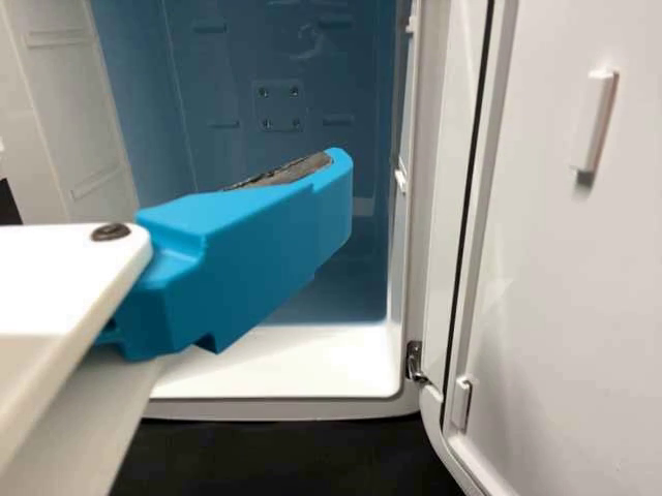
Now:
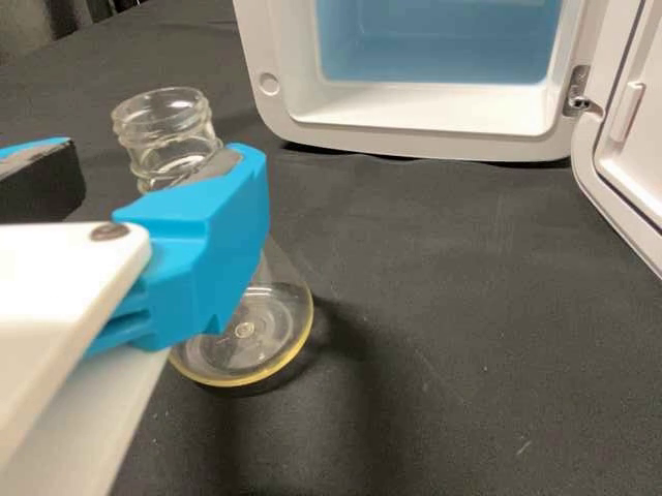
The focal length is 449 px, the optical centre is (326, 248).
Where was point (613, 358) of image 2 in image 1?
out of view
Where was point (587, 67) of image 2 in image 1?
[418, 342]
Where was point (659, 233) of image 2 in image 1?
out of view
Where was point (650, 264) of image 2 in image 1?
out of view
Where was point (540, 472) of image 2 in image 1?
out of view
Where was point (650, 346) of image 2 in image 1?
out of view
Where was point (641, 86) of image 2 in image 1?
[468, 385]
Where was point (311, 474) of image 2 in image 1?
out of view
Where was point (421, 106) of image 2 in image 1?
[272, 360]
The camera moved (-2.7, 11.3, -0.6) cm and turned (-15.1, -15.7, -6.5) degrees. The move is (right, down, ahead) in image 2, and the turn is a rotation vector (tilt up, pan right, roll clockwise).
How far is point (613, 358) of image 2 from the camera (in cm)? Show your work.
Same point in image 1: out of view, so can't triangulate
Depth ≈ 22.2 cm
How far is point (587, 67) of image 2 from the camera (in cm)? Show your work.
Same point in image 1: (418, 342)
Lens distortion: small
Without the rotation = (418, 342) rotated by (15.1, 15.7, 6.5) degrees = (548, 243)
Shift in y = 243 - 67 = 176 px
Pixels from centre = 243 - 248 = -5 px
Depth = (focal length · move down - pixels from centre · move ahead) / shift = (449 · 11.3 - (-5) · (-0.6)) / 176 = (5073.7 - 3) / 176 = 5070.7 / 176 = 28.8 cm
